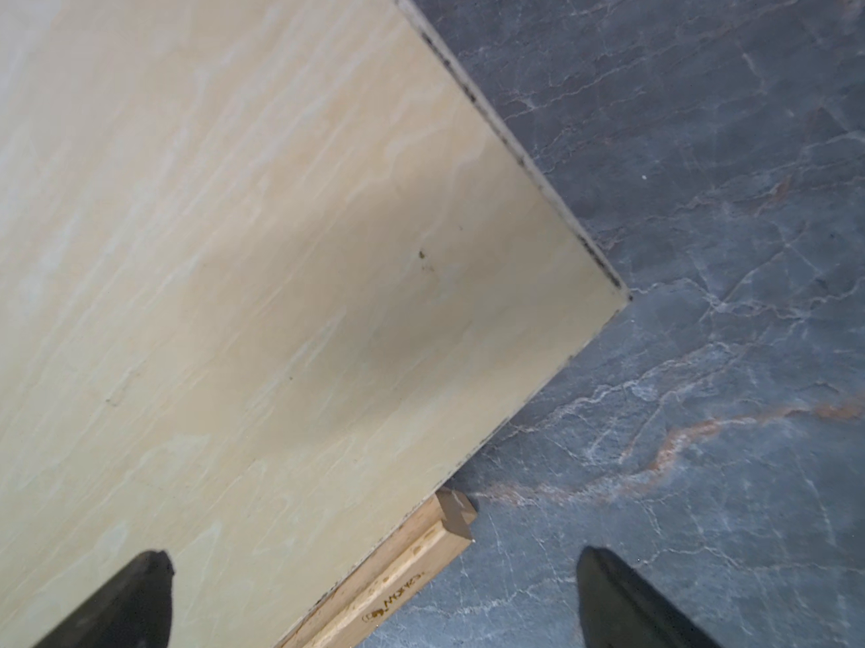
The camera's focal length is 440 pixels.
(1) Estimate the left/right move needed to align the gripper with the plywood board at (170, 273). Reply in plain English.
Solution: Compared with the fingertips, the plywood board at (170, 273) sits off to the side by 5.6 cm to the left.
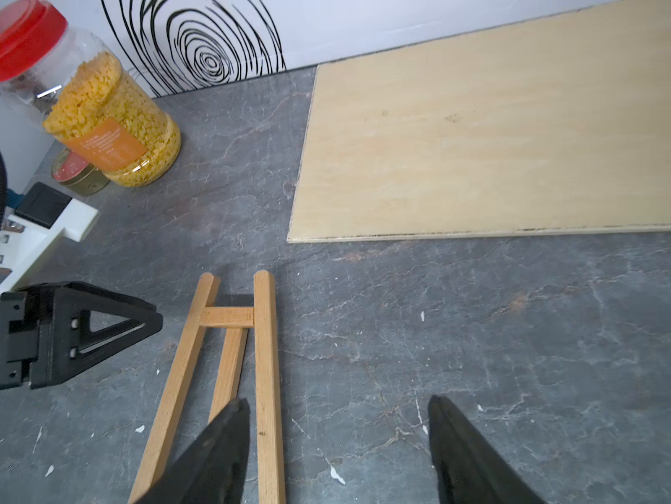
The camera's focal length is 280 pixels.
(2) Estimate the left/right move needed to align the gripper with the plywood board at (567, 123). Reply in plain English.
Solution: Compared with the fingertips, the plywood board at (567, 123) sits off to the side by 24.5 cm to the right.
